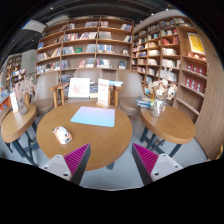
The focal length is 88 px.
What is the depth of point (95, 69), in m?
1.178
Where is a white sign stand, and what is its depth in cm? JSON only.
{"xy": [103, 91], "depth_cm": 64.4}
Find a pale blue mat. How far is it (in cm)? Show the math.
Position in the image: (93, 117)
Endpoints: (73, 114), (115, 118)
Apparent size = sqrt((115 - 73)^2 + (118 - 114)^2) = 42 px
Actual size ≈ 27.0 cm
Distance from the camera = focal length * actual size / apparent size = 88 * 27.0 / 42 = 56.6 cm
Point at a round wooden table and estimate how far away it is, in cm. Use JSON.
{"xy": [100, 140], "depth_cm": 38.0}
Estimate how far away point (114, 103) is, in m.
1.044
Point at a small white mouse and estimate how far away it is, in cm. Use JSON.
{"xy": [63, 134], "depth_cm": 33.1}
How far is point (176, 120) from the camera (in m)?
0.596
